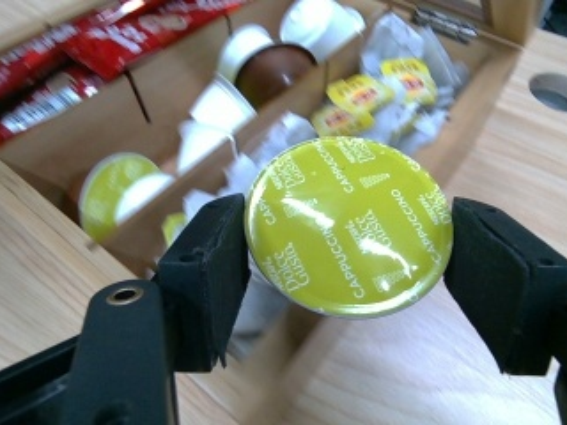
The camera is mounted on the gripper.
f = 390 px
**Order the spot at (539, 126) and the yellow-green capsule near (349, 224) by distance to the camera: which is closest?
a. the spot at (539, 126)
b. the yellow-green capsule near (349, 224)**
b.

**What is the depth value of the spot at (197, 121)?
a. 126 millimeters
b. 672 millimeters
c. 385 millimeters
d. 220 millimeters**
d.

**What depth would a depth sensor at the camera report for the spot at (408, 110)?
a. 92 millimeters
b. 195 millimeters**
b.

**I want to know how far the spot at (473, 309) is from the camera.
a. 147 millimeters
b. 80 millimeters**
b.

